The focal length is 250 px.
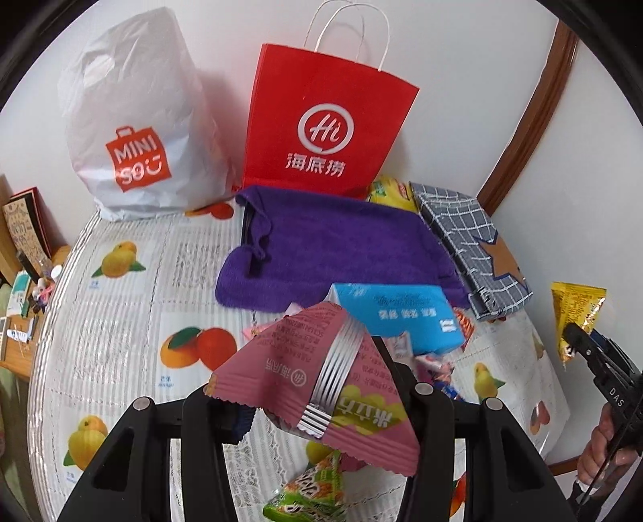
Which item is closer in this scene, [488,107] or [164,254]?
[164,254]

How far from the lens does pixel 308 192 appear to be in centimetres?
40.4

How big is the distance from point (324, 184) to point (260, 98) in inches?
7.22

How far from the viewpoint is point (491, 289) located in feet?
1.231

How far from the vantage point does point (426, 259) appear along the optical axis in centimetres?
40.9

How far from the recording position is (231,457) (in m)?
0.165

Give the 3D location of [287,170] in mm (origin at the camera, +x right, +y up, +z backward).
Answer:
(-48, 176, -372)

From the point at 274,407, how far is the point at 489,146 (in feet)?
2.503

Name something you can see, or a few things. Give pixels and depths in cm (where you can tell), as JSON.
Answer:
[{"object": "pink snack packet", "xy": [281, 361], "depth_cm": 7.6}, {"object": "white Miniso bag", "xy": [128, 128]}, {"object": "red paper bag", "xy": [325, 133], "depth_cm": 32.6}, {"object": "fruit-print tablecloth", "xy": [120, 321], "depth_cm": 21.0}, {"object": "green snack packet", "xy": [314, 490], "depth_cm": 13.0}, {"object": "purple towel", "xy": [337, 249], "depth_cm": 37.5}]

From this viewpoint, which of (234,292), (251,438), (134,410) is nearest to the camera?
(134,410)

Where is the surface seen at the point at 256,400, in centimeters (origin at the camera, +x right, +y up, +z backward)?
(-1.8, -3.6, -6.5)

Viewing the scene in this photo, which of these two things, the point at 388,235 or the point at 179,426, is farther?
the point at 388,235

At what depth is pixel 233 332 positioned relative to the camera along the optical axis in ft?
0.816

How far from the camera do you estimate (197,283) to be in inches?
10.77

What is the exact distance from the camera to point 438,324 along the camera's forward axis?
25.1cm

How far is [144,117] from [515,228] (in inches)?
34.21

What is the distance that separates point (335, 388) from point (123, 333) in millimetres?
256

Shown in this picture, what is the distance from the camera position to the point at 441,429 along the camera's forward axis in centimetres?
5.4
